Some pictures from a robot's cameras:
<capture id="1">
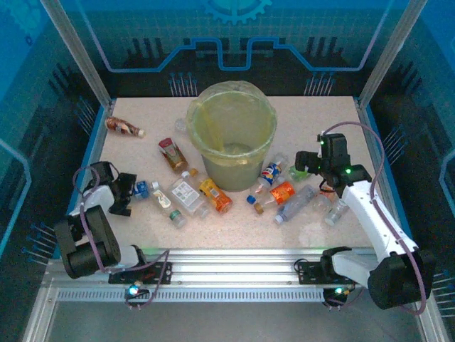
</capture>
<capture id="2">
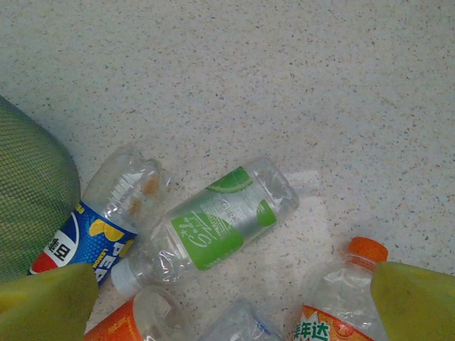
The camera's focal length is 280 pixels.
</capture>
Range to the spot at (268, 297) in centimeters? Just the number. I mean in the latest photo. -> 24.7
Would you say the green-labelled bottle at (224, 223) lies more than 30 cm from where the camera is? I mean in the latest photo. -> No.
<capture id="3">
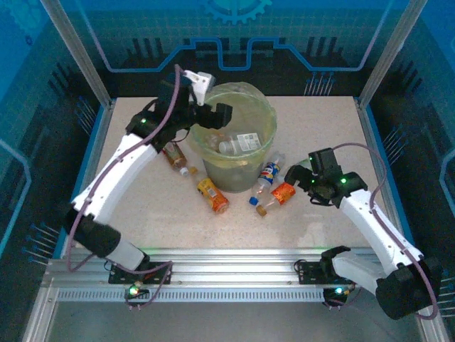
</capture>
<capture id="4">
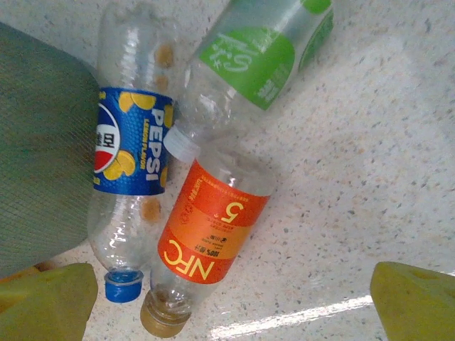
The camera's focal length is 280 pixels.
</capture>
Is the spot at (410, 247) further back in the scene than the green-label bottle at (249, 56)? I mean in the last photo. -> Yes.
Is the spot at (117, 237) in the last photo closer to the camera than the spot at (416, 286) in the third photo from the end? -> No.
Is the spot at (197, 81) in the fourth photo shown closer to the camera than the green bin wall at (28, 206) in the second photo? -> Yes.
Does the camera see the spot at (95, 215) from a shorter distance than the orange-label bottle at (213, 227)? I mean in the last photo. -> No.
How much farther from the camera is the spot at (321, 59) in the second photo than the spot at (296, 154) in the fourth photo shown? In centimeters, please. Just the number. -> 10.4
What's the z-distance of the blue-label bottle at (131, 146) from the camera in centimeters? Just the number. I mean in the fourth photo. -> 20.0
